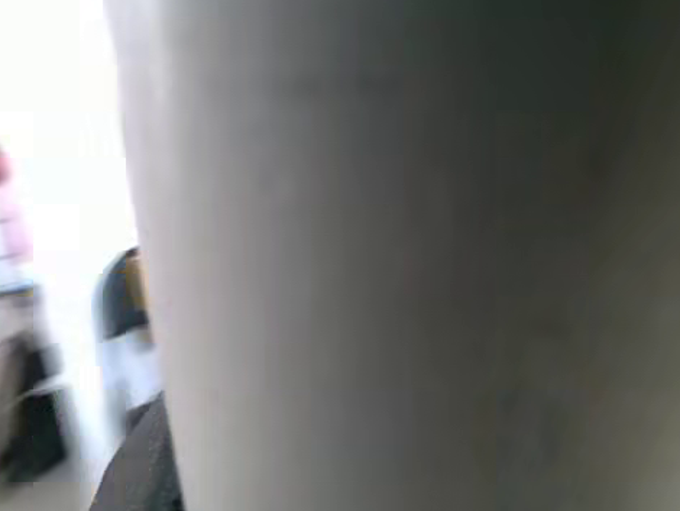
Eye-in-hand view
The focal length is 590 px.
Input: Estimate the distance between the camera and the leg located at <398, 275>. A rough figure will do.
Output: 5 centimetres.
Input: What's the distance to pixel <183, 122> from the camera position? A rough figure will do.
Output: 6 centimetres.
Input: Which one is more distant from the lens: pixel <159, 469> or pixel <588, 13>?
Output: Pixel <159, 469>.
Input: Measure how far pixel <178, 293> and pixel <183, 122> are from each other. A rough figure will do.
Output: 2 centimetres.
